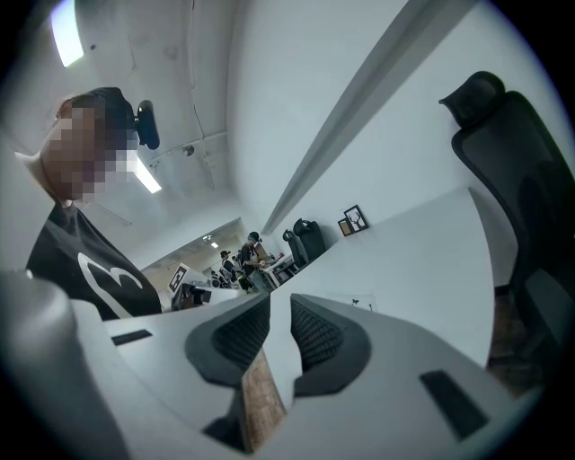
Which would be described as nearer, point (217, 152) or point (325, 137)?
point (325, 137)

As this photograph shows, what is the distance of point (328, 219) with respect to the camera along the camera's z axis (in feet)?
4.165

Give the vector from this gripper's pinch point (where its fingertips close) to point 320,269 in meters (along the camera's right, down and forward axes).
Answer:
(0.218, 0.187, 0.679)

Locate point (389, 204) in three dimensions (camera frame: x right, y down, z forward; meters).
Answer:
(0.656, -0.157, 0.728)

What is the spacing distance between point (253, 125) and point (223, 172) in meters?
1.713

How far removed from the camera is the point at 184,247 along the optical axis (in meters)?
2.513

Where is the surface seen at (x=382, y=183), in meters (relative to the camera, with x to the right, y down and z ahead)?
(0.593, -0.279, 0.706)

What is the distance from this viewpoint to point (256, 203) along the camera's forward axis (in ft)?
7.224

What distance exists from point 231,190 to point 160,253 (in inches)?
82.71

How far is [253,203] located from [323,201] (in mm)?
1445

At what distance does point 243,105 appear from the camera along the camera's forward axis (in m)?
1.135

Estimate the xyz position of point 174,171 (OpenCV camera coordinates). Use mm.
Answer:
(-1937, -1021, 1894)

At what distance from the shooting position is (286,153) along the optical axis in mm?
1066

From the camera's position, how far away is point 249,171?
1812 mm

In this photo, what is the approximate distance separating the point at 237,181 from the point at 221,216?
2.858ft

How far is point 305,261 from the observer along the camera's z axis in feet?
6.035

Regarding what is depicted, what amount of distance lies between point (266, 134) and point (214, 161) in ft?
5.189

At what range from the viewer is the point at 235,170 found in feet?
7.393

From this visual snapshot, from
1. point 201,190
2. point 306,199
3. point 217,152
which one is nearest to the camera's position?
point 306,199

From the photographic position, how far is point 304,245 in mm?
1614

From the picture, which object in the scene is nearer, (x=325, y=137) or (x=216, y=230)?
(x=325, y=137)

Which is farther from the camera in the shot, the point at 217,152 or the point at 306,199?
the point at 217,152

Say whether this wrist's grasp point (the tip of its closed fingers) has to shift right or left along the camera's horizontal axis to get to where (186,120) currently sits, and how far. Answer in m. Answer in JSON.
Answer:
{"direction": "left", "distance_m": 1.346}

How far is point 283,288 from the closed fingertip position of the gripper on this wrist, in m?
0.775

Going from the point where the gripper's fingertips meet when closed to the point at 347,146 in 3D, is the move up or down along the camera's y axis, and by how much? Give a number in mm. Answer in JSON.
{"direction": "up", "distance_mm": 594}

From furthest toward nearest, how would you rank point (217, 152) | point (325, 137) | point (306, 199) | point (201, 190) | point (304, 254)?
point (201, 190) > point (217, 152) > point (304, 254) > point (306, 199) > point (325, 137)

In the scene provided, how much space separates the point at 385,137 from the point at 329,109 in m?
0.345
